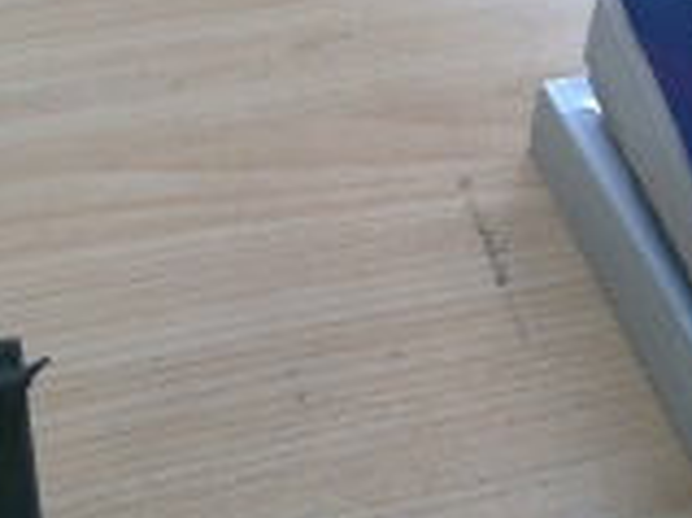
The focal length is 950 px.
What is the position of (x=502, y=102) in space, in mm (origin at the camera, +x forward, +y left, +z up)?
(214, -35, 35)

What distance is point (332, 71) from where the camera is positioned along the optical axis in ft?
0.729

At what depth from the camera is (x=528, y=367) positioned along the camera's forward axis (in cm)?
16.7

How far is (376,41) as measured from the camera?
230mm

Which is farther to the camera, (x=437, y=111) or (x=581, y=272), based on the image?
(x=437, y=111)

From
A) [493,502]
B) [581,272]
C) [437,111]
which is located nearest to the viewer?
[493,502]

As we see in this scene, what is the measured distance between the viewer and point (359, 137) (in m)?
0.208

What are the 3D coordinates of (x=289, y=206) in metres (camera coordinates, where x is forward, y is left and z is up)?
(0.195, 0.011, 0.010)

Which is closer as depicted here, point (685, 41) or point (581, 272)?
point (685, 41)

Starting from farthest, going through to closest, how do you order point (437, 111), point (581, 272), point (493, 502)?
point (437, 111) → point (581, 272) → point (493, 502)

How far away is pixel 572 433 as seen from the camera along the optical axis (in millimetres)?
158

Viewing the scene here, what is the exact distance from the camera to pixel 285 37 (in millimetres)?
232

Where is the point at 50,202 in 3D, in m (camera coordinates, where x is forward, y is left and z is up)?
(0.198, 0.061, 0.011)

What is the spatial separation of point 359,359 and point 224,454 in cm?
3.0

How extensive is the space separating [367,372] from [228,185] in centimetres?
5.5

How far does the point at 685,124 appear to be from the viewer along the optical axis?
0.147 meters

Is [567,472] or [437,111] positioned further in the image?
[437,111]

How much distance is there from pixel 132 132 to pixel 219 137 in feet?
0.064

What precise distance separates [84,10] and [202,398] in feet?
0.399

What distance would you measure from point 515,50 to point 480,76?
0.013 meters

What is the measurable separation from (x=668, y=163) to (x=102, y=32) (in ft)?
0.474

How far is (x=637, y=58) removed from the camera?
0.513ft

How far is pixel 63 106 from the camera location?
0.217 m
